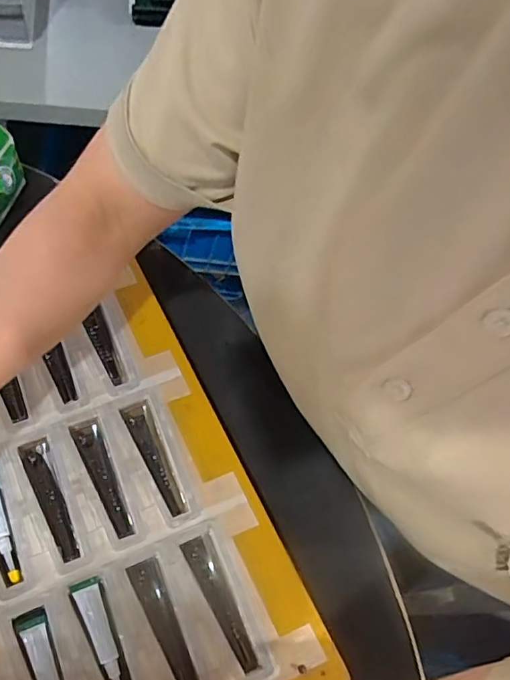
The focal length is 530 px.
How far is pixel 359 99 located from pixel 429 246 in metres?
0.069

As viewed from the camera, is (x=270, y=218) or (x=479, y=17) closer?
(x=479, y=17)

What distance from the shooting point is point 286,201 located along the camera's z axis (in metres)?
0.297

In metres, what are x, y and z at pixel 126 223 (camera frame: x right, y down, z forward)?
(-0.085, -0.069, 0.335)

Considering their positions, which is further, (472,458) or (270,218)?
(270,218)

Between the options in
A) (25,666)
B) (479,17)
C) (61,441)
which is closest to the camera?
(479,17)

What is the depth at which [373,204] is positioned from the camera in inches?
10.11

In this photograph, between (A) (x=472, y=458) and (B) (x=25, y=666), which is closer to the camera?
(A) (x=472, y=458)

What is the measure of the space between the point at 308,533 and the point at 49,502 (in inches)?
7.94

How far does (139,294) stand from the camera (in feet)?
1.464

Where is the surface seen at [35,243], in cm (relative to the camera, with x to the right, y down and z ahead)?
(-14.1, -5.8, 32.0)

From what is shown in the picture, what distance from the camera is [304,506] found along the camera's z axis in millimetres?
426

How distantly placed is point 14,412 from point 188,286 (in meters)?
0.216

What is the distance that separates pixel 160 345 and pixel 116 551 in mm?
169

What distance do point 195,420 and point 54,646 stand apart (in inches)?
7.50

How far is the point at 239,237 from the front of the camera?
33.0cm

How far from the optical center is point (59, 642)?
0.992ft

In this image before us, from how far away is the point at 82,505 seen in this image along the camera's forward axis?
1.141 ft

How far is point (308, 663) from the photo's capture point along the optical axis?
1.120ft

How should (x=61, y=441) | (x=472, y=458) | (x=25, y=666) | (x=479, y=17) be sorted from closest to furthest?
(x=479, y=17)
(x=472, y=458)
(x=25, y=666)
(x=61, y=441)

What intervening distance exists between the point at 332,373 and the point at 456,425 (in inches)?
3.22

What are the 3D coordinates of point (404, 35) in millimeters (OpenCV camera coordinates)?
(47, -105, 224)

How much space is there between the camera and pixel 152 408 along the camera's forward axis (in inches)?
15.52
